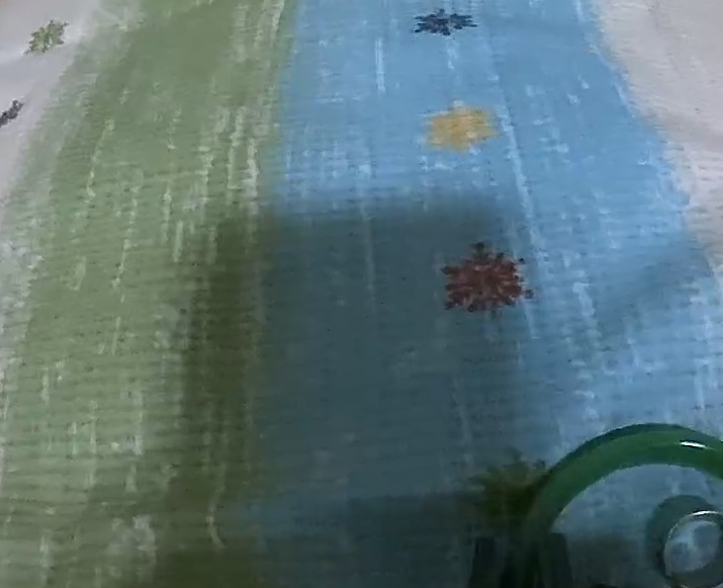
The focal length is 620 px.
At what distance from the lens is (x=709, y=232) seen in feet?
0.490

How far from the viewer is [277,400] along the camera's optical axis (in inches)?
5.78

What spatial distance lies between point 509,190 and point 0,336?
0.160m

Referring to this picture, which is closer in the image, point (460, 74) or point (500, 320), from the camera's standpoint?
point (500, 320)

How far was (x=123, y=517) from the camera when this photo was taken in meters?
0.136

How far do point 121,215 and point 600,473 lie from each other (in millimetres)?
159

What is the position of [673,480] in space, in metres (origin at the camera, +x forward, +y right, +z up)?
(0.119, 0.068, -0.040)

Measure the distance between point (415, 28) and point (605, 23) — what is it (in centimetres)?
7.1

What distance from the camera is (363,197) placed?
0.176m

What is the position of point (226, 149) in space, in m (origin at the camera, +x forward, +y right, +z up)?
(0.196, -0.045, 0.047)

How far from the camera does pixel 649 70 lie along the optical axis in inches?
7.57

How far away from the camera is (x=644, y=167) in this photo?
16.7cm

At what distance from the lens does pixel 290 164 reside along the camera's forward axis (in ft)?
0.615

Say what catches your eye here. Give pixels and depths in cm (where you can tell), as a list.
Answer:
- green bangle (708,449)
- striped cloth (203,246): 17.6 cm
- small silver ring (702,546)

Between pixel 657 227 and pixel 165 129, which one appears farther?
pixel 165 129

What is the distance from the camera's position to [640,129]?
0.176 meters

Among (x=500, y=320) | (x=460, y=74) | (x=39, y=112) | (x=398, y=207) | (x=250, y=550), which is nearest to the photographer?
(x=250, y=550)

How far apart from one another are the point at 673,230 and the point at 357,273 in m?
0.086
